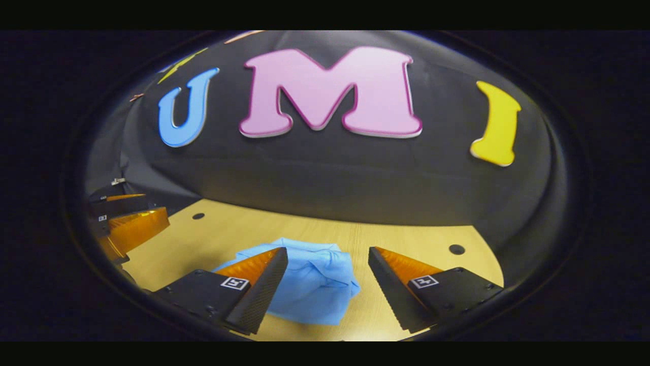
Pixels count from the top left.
From the camera, how far is the surface at (233, 197)?
1) 19.0 inches
2) 4.4 inches
3) 9.1 inches
4) 39.5 inches
1) 19.0 inches
Give the depth of the surface at (375, 290) relative to the camera.
1) 15.9 inches
2) 27.1 inches
3) 9.4 inches
3) 9.4 inches
The surface at (425, 204) is how far from the camera?
1) 14.0 inches
2) 20.4 inches
3) 9.5 inches
1) 14.0 inches
distance from camera to the surface at (371, 94)?
1) 11.2 inches
2) 7.7 inches
2) 7.7 inches
